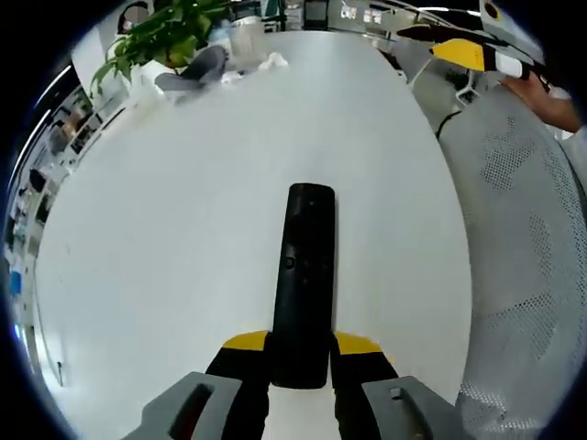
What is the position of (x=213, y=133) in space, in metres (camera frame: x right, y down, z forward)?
(-0.117, -0.132, 0.207)

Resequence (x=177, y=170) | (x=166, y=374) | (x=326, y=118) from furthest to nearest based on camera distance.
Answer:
1. (x=326, y=118)
2. (x=177, y=170)
3. (x=166, y=374)

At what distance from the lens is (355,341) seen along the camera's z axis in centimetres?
8.7

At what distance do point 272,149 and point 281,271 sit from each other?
134mm

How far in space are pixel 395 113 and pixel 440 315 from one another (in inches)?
10.64

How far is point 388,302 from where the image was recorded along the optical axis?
0.13m

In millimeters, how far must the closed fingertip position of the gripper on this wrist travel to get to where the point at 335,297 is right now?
27

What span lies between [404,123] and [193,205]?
28.6cm

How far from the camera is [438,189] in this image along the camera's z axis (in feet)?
0.56

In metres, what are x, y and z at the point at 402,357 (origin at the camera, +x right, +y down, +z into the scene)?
(0.075, 0.093, 0.112)

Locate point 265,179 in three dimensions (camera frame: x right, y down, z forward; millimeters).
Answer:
(-35, -52, 173)

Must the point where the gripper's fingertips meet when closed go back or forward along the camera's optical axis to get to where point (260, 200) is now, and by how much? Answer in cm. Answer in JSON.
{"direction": "forward", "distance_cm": 4.0}

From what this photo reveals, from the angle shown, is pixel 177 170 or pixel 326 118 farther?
pixel 326 118

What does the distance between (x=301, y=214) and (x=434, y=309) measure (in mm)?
132

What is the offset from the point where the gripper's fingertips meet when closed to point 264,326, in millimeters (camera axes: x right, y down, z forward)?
(-25, 15, 1)

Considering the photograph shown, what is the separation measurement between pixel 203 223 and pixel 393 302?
0.17 m

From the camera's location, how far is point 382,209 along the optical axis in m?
0.16

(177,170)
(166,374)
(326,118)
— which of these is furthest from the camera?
(326,118)

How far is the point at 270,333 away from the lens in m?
0.10

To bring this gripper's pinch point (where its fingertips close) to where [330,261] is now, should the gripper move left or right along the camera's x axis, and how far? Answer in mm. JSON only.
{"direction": "right", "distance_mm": 20}

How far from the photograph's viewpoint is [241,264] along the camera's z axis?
0.14 meters

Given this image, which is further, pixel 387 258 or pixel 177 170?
pixel 177 170

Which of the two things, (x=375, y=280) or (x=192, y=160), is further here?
(x=192, y=160)

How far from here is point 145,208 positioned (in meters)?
0.17

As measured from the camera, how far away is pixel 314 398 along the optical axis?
10.3 cm

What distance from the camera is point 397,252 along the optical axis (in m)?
0.14

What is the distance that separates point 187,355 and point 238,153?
0.661ft
